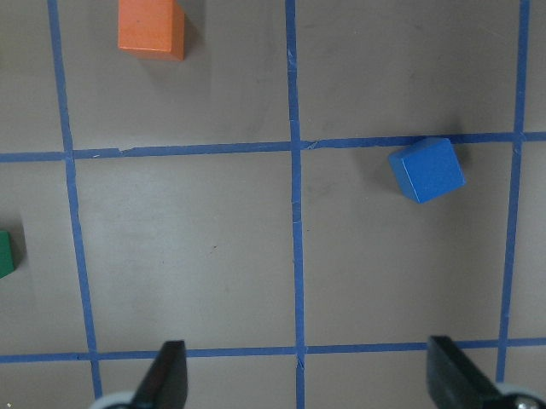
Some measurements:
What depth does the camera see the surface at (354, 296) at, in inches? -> 17.9 in.
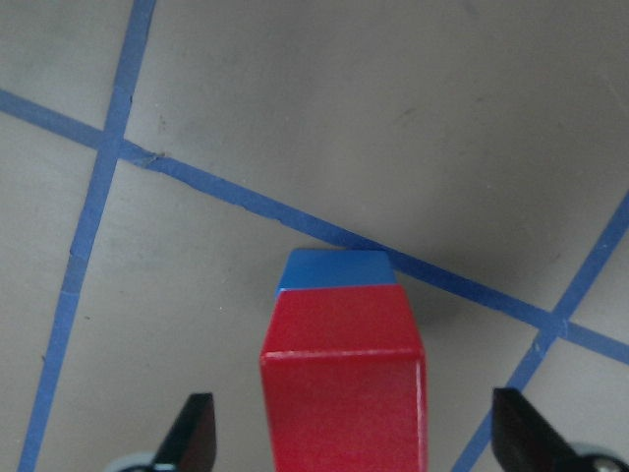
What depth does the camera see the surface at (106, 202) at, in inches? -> 8.9 in.
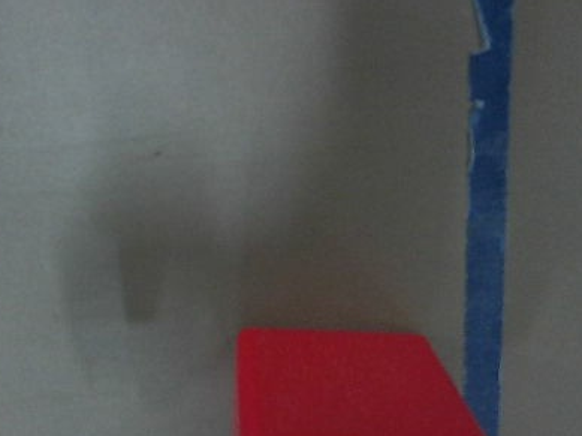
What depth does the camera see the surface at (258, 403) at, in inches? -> 5.8 in.
